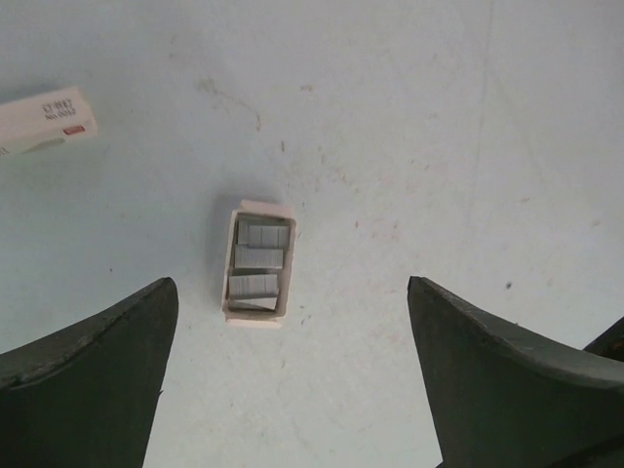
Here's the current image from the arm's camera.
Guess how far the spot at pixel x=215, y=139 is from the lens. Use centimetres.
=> Roughly 22.7 centimetres
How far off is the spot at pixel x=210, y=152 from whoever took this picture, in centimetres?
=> Roughly 22.6 centimetres
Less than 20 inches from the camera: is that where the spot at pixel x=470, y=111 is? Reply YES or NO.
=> YES
